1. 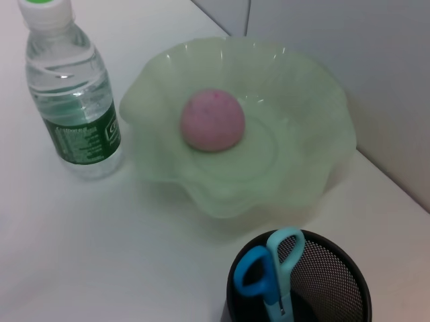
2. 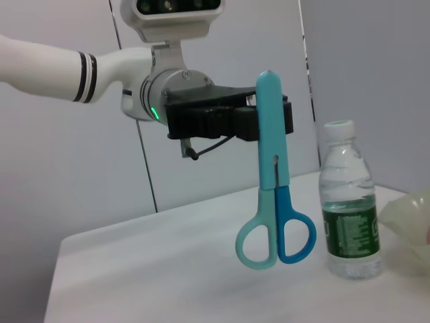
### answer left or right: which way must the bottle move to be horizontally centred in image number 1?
right

